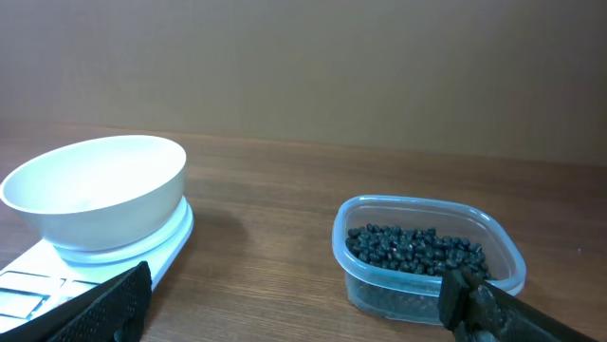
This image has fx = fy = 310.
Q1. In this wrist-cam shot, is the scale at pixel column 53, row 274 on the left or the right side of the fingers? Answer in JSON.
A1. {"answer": "left"}

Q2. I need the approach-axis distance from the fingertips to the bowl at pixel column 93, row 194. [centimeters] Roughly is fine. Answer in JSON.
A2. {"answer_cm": 26}

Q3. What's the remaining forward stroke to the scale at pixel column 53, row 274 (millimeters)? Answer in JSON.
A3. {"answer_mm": 152}

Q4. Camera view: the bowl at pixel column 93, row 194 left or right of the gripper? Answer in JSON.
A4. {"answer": "left"}

